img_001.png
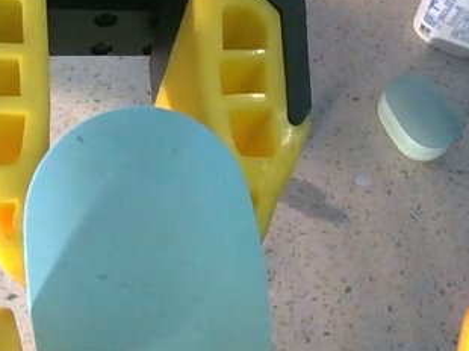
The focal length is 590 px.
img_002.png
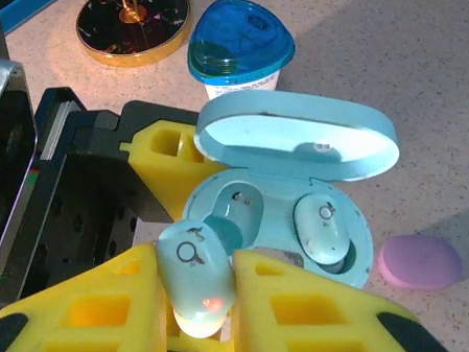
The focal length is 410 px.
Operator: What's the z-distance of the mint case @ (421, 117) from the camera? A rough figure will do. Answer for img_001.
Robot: 39 cm
